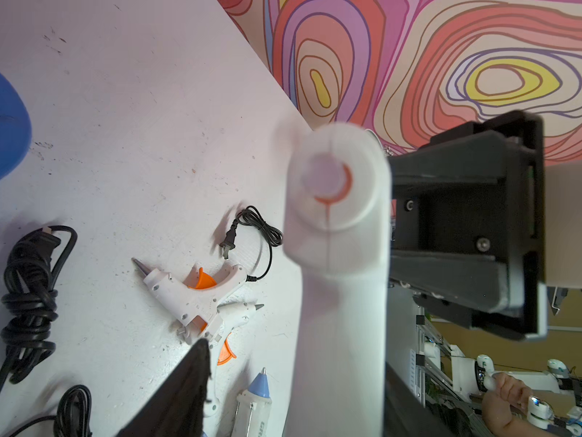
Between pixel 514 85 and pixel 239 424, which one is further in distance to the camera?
pixel 514 85

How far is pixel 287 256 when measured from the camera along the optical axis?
61mm

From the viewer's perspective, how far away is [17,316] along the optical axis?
19.8 cm

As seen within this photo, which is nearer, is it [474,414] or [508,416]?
[508,416]

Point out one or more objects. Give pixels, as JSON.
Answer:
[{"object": "gun", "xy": [338, 227]}]

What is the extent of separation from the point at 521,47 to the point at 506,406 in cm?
95.6

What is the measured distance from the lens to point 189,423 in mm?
70

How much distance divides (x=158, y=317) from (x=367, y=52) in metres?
0.581

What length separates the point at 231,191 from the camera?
1.305 feet

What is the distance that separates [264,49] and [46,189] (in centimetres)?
51.1

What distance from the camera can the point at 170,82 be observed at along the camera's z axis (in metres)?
0.355

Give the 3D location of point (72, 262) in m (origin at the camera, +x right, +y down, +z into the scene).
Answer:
(-0.223, 0.041, 0.239)

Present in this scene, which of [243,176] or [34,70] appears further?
[243,176]

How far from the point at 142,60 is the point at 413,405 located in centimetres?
44.0

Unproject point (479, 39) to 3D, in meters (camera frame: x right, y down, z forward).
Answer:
(0.336, -0.299, 0.446)

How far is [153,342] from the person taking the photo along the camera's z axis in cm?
27.7

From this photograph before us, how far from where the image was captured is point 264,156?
472 millimetres

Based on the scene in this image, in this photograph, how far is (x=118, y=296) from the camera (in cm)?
26.1
